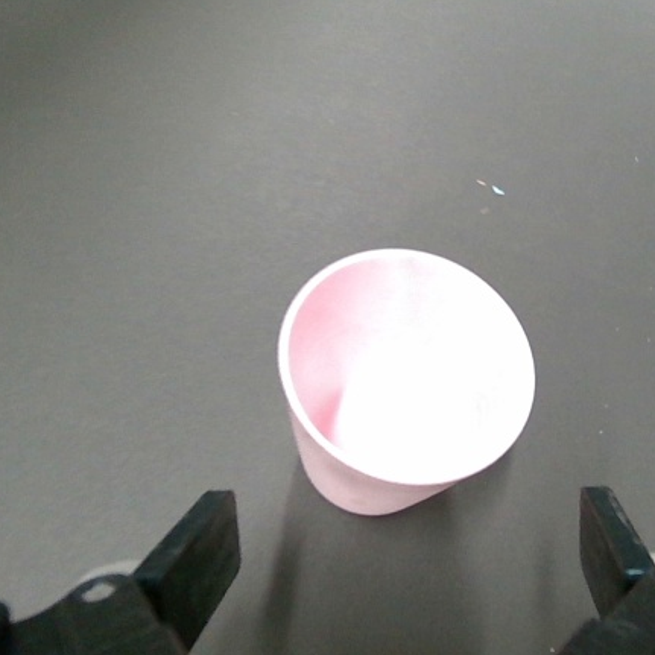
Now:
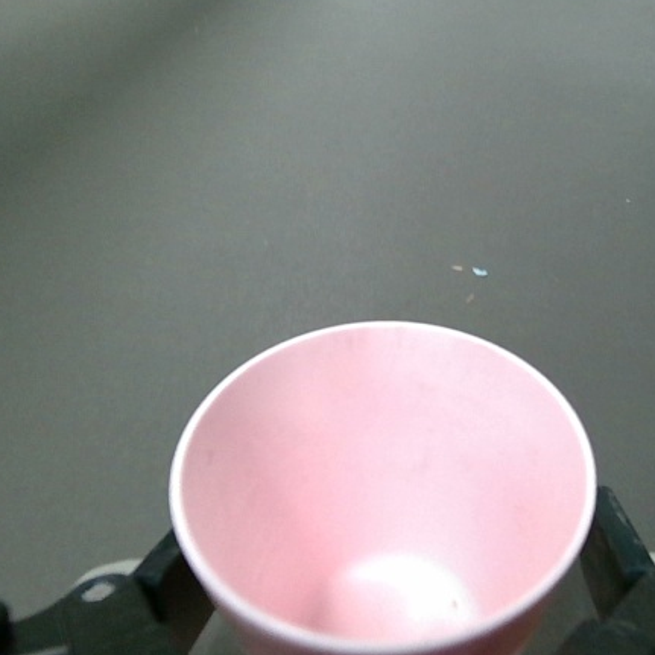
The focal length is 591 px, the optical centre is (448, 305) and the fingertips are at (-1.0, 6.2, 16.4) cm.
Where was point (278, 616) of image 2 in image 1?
[313, 420]
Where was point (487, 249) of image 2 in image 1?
[508, 172]
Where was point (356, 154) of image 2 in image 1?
[418, 53]
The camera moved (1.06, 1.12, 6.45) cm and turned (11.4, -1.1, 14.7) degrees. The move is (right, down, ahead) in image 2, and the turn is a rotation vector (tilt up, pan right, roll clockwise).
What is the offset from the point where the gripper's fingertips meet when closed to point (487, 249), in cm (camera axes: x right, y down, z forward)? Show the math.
Match in image 1: (508, 172)
Lens distortion: small
With the camera's turn undone = (508, 172) rotated by (-11.4, 1.1, -14.7) degrees = (498, 278)
Parallax in y = 278 − 249 = 29 px
Pixels from centre = 278 − 305 = -27 px
Depth = (focal length × move down − pixels from centre × move ahead) ÷ parallax = (591 × 1.12 − (-27) × 6.45) ÷ 29 = (661.92 − (-174.15)) ÷ 29 = 836.07 ÷ 29 = 28.8 cm
Right of the camera = (x − centre x) × depth ÷ focal length = (487 − 448) × 28.8 ÷ 591 = 1.9 cm
Down from the camera = (y − centre y) × depth ÷ focal length = (249 − 305) × 28.8 ÷ 591 = -2.7 cm
From the fingertips = (right, down, depth) − fingertips = (1.9, -2.7, 28.8) − (-1.0, 6.2, 16.4) = (2.9, -8.9, 12.4) cm
Would the fingertips close on that exact spot? no
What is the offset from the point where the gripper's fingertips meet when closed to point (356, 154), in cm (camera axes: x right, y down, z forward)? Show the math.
Match in image 1: (418, 53)
Lens distortion: small
With the camera's turn undone = (418, 53) rotated by (-11.4, 1.1, -14.7) degrees = (386, 195)
Parallax in y = 195 − 154 = 41 px
Pixels from centre = 195 − 305 = -110 px
Depth = (focal length × move down − pixels from centre × move ahead) ÷ parallax = (591 × 1.12 − (-110) × 6.45) ÷ 41 = (661.92 − (-709.5)) ÷ 41 = 1371.42 ÷ 41 = 33.4 cm
Right of the camera = (x − centre x) × depth ÷ focal length = (356 − 448) × 33.4 ÷ 591 = -5.2 cm
Down from the camera = (y − centre y) × depth ÷ focal length = (154 − 305) × 33.4 ÷ 591 = -8.5 cm
From the fingertips = (right, down, depth) − fingertips = (-5.2, -8.5, 33.4) − (-1.0, 6.2, 16.4) = (-4.2, -14.7, 17.0) cm
Would the fingertips close on that exact spot? no
